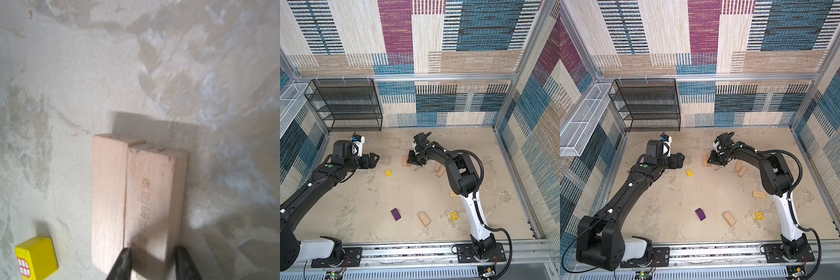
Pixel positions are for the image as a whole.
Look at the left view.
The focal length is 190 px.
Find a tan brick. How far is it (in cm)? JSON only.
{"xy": [150, 190], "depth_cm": 8.4}
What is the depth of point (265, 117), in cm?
7.0
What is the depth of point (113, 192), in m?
0.097
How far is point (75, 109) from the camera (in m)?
0.127
